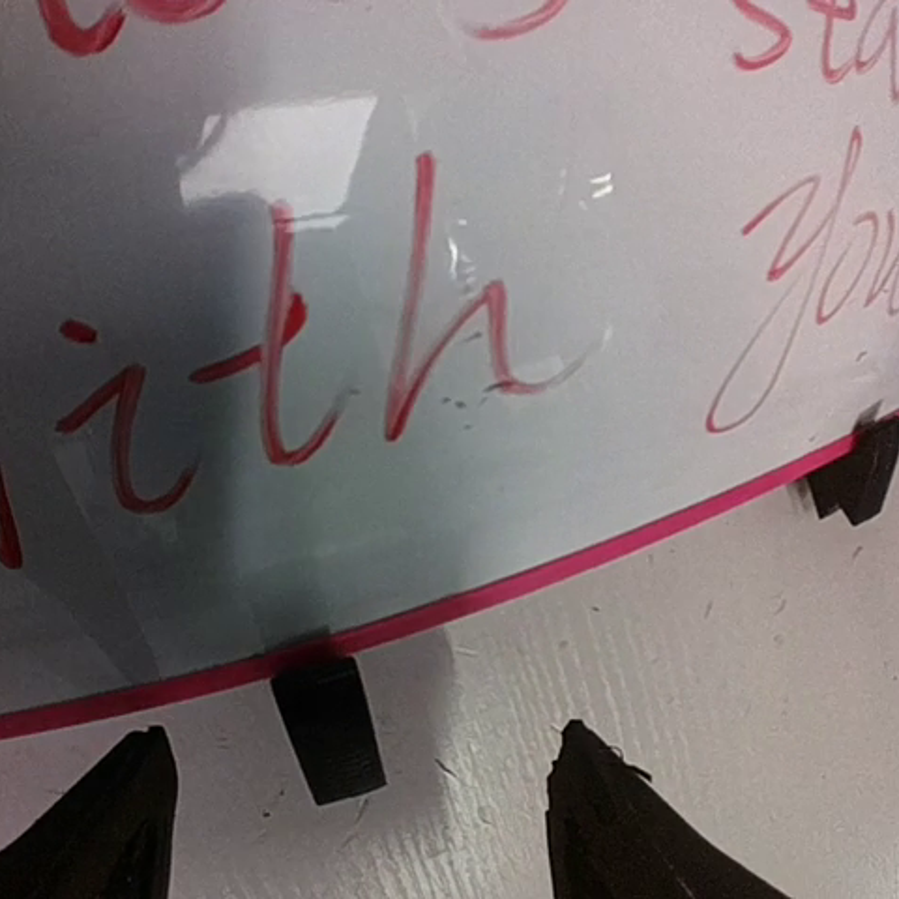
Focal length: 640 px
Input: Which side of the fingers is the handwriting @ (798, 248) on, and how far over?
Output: 7.2 cm to the right.
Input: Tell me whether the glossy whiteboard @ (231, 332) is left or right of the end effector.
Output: Left.
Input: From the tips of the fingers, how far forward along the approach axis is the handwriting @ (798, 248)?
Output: 3.0 cm.
